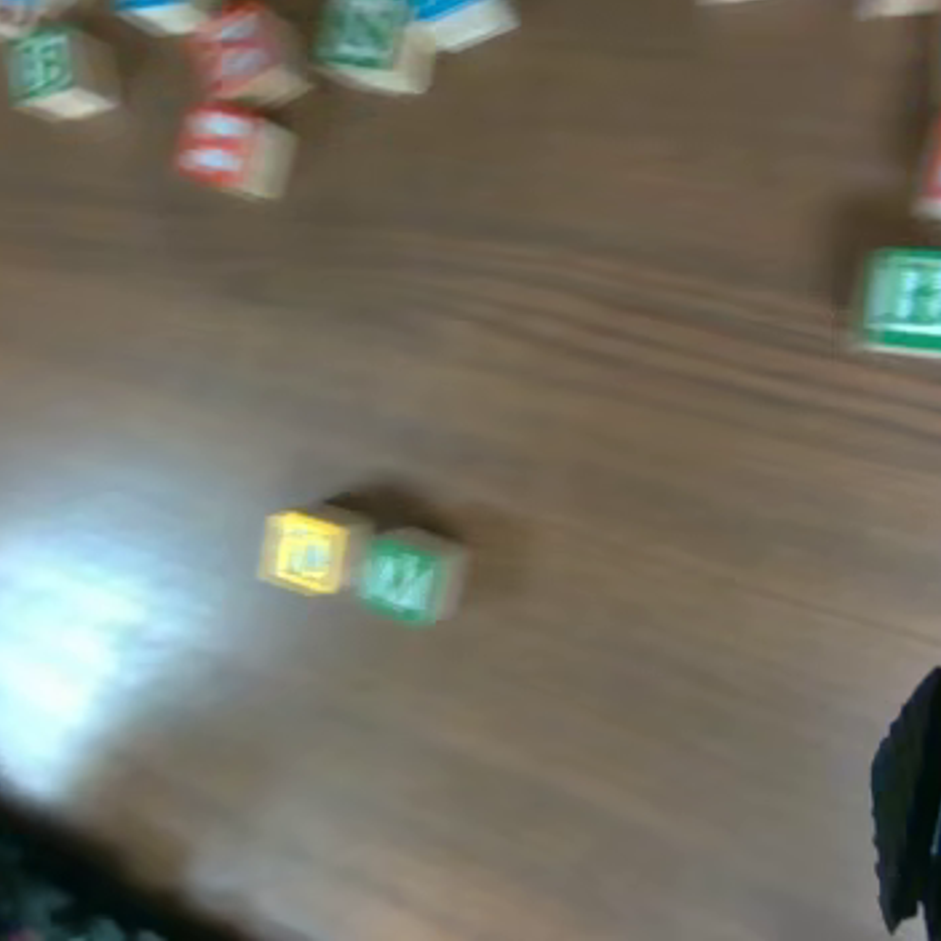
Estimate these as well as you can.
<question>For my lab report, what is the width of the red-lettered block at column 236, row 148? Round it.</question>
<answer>Just about 3 cm.</answer>
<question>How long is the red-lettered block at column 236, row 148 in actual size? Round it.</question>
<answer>Roughly 5 cm.</answer>
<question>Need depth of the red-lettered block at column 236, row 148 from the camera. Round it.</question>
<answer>It's about 37 cm away.</answer>
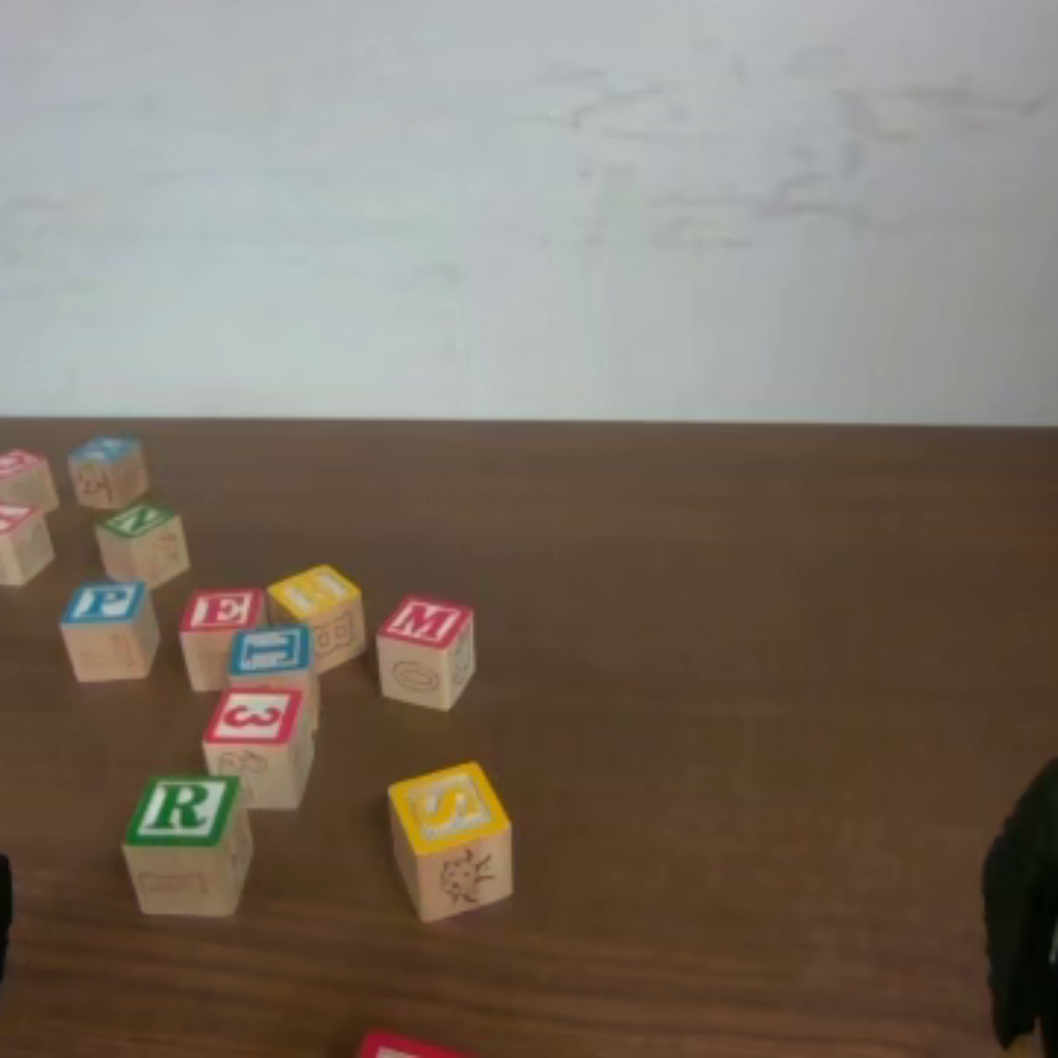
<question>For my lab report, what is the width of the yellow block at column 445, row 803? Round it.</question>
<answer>Just about 3 cm.</answer>
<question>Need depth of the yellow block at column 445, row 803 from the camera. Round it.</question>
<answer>It's about 29 cm away.</answer>
